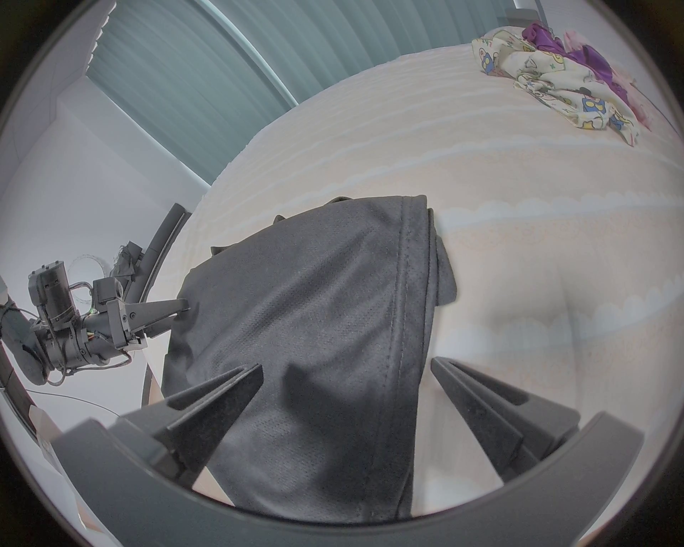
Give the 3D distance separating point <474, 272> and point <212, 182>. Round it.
263 centimeters
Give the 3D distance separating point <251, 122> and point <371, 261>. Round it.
189 centimeters
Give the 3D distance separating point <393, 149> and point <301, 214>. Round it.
13 centimeters
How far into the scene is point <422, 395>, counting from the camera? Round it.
7 centimeters
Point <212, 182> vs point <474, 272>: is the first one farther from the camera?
yes
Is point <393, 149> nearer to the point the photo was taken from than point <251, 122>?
yes
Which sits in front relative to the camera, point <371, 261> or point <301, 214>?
point <371, 261>
